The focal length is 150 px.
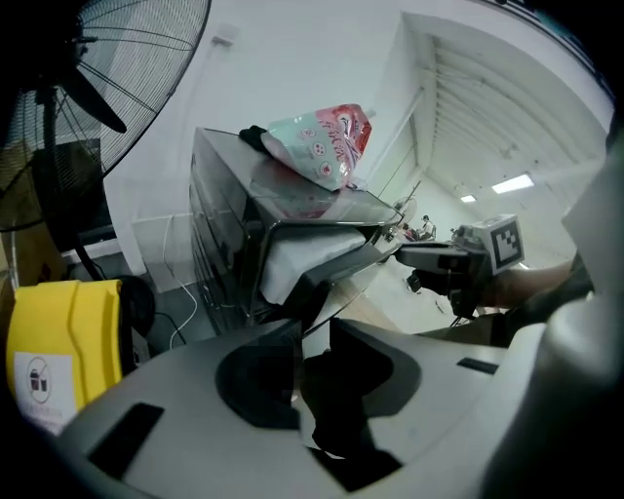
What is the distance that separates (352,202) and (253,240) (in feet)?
0.632

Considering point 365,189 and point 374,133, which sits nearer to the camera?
point 365,189

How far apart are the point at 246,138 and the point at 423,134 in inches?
160.15

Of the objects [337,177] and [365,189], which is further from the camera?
[365,189]

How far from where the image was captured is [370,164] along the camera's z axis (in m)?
1.784

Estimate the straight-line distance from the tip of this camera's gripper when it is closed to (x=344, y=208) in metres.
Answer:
0.144

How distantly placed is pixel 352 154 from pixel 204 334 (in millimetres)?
961

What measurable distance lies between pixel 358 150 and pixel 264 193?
1.024ft

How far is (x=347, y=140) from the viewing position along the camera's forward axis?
25.5 cm

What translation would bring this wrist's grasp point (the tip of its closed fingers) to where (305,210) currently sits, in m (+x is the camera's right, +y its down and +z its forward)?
(-0.015, -0.090, 0.026)

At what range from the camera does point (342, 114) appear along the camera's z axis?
227mm

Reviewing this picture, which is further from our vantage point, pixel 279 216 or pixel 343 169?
pixel 343 169

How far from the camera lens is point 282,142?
185mm

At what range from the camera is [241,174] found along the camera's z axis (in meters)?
0.136

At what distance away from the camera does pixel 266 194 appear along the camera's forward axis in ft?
0.423

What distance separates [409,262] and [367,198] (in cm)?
25.0

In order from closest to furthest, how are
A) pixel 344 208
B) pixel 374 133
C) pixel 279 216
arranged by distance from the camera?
pixel 279 216 < pixel 344 208 < pixel 374 133

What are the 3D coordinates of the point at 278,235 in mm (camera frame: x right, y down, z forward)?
(-30, -11, 122)

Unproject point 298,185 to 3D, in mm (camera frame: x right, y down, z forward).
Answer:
(-19, -84, 187)

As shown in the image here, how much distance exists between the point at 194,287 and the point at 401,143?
3.877 meters

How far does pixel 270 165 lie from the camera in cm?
21.1

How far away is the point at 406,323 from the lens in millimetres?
1893

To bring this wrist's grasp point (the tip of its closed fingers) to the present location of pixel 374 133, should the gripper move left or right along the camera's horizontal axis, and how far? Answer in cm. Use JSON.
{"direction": "right", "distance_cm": 68.5}

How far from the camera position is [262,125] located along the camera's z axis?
0.631m

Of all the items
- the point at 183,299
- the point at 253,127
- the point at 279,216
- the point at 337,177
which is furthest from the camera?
the point at 183,299

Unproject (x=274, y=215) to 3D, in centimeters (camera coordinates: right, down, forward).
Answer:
(-2.8, -2.4, 10.4)

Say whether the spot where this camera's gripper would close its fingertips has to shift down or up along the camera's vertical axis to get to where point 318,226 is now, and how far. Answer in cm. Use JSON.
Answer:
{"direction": "up", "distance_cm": 7.5}
